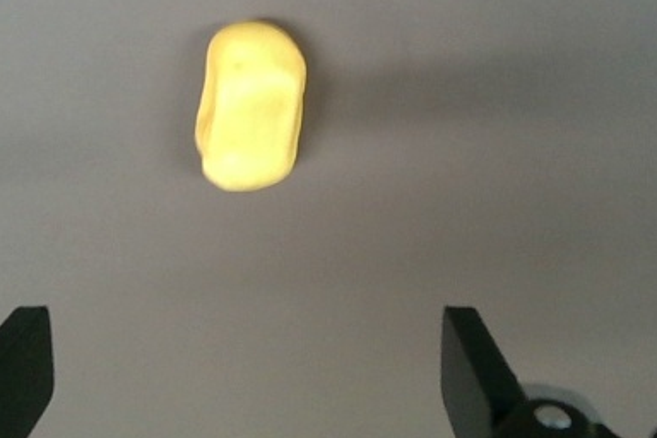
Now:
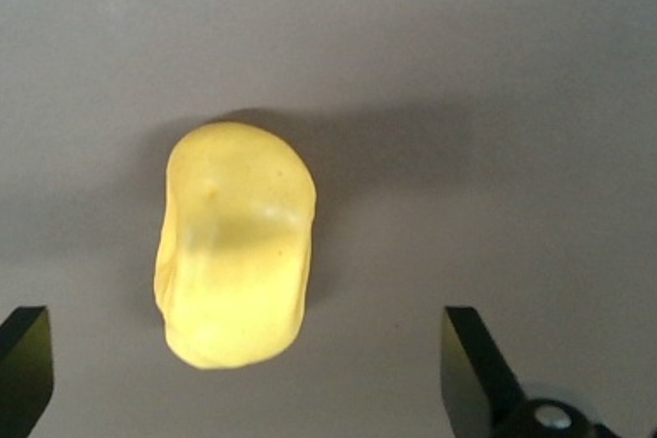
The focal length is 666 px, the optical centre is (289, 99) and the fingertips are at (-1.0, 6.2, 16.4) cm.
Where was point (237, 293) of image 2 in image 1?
[254, 128]
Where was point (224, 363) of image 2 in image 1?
[242, 184]
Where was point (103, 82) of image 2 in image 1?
out of view
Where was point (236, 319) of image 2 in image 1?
[252, 146]
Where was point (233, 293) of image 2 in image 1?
[251, 128]
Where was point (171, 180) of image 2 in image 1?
[213, 56]
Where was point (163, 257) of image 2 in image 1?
[203, 107]
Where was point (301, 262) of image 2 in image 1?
[296, 112]
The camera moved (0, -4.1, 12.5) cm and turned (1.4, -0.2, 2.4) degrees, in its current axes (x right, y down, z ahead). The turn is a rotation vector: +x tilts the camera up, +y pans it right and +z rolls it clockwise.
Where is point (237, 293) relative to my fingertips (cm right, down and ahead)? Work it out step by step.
In image 1: (254, 128)
Lens distortion: small
Corrected for the turn = (254, 128) rotated by (-1.4, 0.2, -2.4) degrees = (258, 146)
Shift in y = 146 - 293 = -147 px
Pixels from centre = 146 - 99 = 47 px
Depth = (focal length * move down - pixels from centre * move ahead) / shift = (666 * (-4.1) - 47 * 12.5) / (-147) = (-2730.6 - 587.5) / (-147) = -3318.1 / (-147) = 22.6 cm
Right of the camera = (x - centre x) * depth / focal length = (237 - 289) * 22.6 / 666 = -1.8 cm
Down from the camera = (y - centre y) * depth / focal length = (293 - 99) * 22.6 / 666 = 6.6 cm
From the fingertips = (right, down, depth) - fingertips = (-1.8, 6.6, 22.6) - (-1.0, 6.2, 16.4) = (-0.8, 0.4, 6.2) cm
Between the fingers? no
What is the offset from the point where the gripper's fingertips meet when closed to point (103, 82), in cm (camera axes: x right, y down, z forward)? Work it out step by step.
In image 1: out of view, so can't triangulate
Depth by eye ~ 25.4 cm
Right of the camera = (x - centre x) * depth / focal length = (103 - 289) * 25.4 / 666 = -7.1 cm
Down from the camera = (y - centre y) * depth / focal length = (82 - 99) * 25.4 / 666 = -0.6 cm
From the fingertips = (right, down, depth) - fingertips = (-7.1, -0.6, 25.4) - (-1.0, 6.2, 16.4) = (-6.1, -6.8, 9.0) cm
Between the fingers? no
